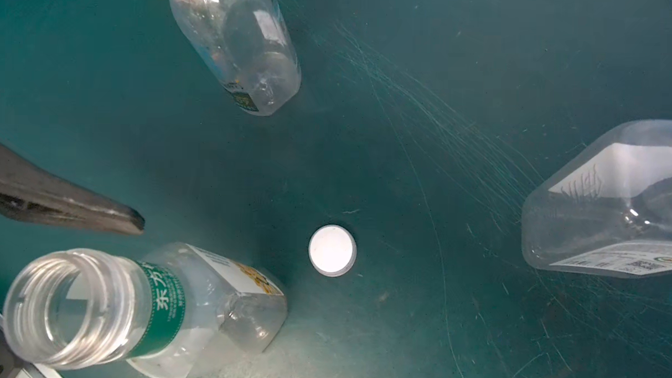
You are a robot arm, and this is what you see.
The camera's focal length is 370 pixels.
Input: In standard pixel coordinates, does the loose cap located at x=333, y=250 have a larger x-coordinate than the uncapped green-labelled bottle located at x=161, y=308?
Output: yes
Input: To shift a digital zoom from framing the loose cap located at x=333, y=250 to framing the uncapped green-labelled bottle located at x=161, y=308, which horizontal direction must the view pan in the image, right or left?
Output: left
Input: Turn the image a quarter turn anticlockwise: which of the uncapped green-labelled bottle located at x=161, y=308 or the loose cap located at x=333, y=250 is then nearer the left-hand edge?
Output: the loose cap
